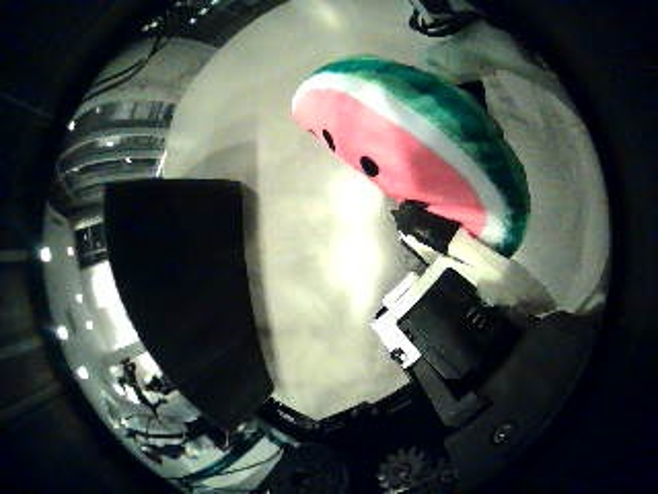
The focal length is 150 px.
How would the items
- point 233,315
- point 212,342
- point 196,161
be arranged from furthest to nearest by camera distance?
point 196,161 → point 233,315 → point 212,342

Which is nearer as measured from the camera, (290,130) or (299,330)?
(290,130)

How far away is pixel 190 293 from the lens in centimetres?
11.2

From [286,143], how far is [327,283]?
0.131 meters

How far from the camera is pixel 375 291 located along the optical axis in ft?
0.368

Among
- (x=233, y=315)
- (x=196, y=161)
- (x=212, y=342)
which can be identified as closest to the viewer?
(x=212, y=342)

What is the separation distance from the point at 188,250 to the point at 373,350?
19.3cm

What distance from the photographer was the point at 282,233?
14.2 centimetres

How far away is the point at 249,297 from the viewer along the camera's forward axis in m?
0.187

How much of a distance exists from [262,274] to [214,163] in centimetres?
18.3

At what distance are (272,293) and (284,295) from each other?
1.9 cm

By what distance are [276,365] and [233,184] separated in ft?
0.896

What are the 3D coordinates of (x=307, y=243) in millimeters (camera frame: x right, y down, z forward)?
(-16, 0, 132)

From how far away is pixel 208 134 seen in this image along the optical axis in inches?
7.37

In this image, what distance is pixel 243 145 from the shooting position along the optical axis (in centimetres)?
14.9

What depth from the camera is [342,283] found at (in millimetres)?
124

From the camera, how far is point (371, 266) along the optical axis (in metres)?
0.111

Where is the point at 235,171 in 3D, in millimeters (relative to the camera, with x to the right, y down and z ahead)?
(-111, -88, 161)

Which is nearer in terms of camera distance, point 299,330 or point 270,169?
point 270,169

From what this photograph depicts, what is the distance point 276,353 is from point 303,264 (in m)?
0.165

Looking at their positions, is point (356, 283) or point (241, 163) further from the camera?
point (241, 163)

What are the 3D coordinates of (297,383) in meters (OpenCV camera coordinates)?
(-0.048, 0.231, 0.196)

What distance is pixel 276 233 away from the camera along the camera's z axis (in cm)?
14.6
